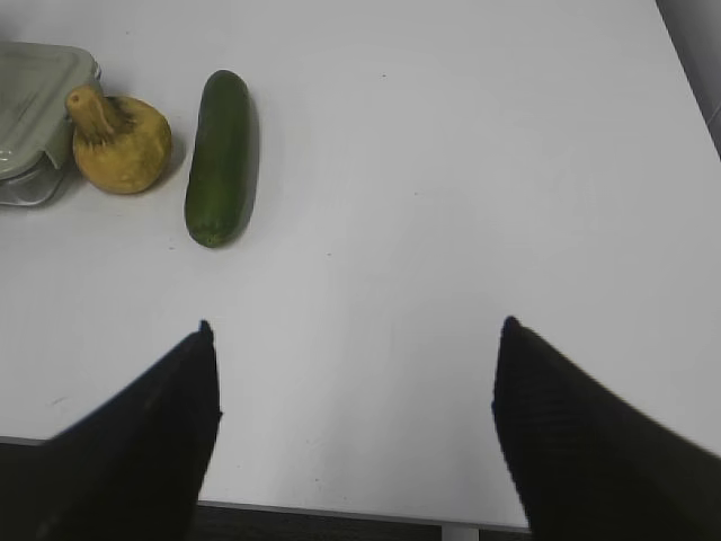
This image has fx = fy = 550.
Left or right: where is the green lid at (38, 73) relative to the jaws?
left
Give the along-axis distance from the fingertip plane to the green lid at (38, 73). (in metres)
0.347 m
